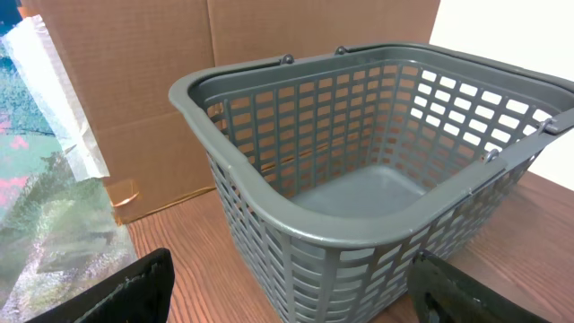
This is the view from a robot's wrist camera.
| the spot at pixel <142, 269> vs the spot at pixel <271, 72> nearer camera | The spot at pixel <142, 269>. |
| the spot at pixel <375, 274> depth | 25.3 centimeters. |
| distance from camera to the spot at pixel <92, 135> | 41.2 centimeters. |
